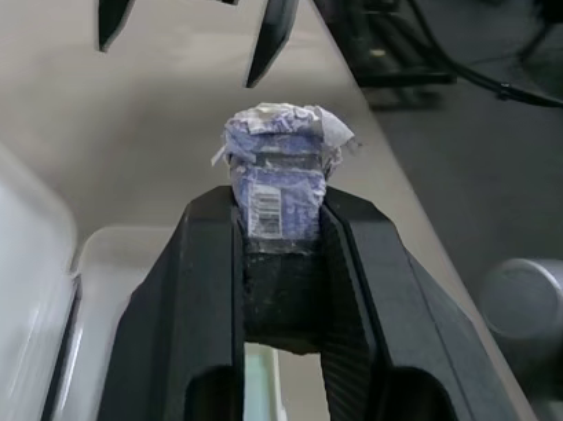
**How far away does point (10, 335) sit from the point where this was shot?
[a] 0.126 m
[b] 0.332 m
[c] 0.205 m**
c

**Of point (359, 278) and point (529, 317), which one is farther from the camera?
[a] point (529, 317)
[b] point (359, 278)**
a

**Does point (139, 112) lie farther from the camera than point (175, 260)?
[a] Yes
[b] No**
a

